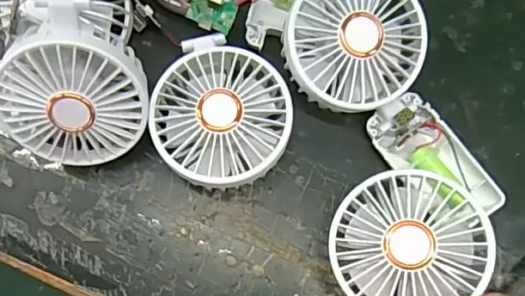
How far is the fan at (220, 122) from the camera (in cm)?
33.2
